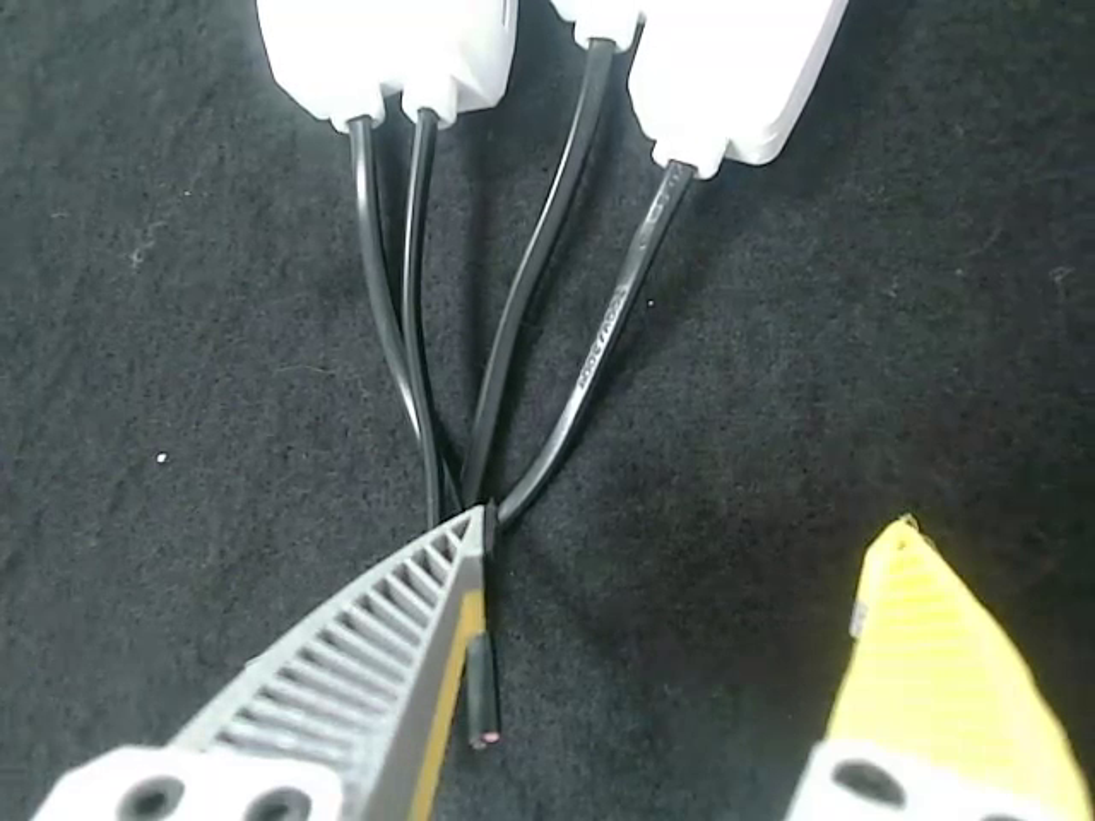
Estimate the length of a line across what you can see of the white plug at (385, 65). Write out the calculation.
Physical size: about 5.2 cm
Endpoints: (271, 65), (509, 65)
Size in pixels = 509 - 271 = 238 px
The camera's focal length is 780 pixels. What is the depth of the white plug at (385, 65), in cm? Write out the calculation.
Depth = focal length * physical size / size in pixels = 780 * 5.2 / 238 = 17.0 cm
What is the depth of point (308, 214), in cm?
18.2
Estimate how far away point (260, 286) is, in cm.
18.2
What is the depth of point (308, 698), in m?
0.09
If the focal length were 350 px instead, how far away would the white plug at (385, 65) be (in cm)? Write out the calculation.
Depth = focal length * physical size / size in pixels = 350 * 5.2 / 238 = 7.6 cm
